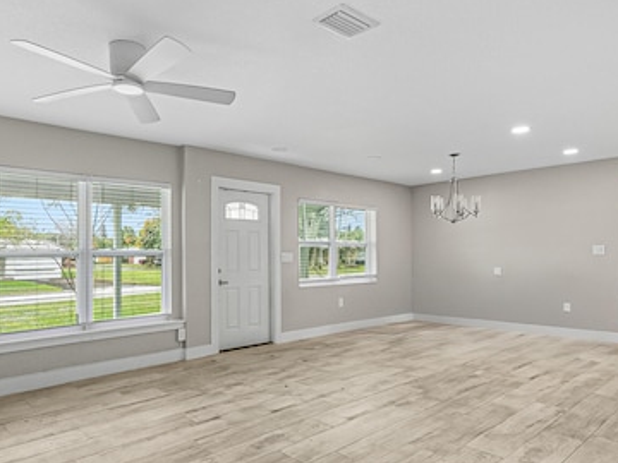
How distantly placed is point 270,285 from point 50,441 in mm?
3685

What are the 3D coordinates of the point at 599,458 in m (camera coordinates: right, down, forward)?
(1.69, 1.35, 2.93)

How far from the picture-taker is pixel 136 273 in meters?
4.93

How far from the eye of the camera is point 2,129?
3.93m

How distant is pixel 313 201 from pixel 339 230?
778 mm

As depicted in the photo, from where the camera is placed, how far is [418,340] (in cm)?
657

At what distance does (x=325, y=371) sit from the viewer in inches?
190

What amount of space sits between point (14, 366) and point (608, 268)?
716cm

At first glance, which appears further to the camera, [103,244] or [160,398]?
[103,244]

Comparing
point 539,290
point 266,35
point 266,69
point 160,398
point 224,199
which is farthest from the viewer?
point 539,290

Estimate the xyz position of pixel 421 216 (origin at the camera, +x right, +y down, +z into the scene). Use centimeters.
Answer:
(193, -25, 858)

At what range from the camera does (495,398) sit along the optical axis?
4031 mm

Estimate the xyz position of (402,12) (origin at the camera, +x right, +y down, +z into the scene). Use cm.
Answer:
(46, -112, 251)

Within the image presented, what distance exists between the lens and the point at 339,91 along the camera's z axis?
144 inches

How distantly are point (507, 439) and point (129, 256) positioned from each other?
381cm

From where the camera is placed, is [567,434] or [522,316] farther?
[522,316]

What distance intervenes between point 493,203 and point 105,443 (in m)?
6.65

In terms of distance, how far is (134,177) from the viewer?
16.0 feet

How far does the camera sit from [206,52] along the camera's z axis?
2.85 meters

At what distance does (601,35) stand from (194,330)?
4.43 m

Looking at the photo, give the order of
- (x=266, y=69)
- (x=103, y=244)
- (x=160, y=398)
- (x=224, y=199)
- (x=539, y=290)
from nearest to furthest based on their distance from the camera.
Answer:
(x=266, y=69), (x=160, y=398), (x=103, y=244), (x=224, y=199), (x=539, y=290)

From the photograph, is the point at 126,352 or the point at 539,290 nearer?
the point at 126,352

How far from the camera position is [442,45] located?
9.56 ft
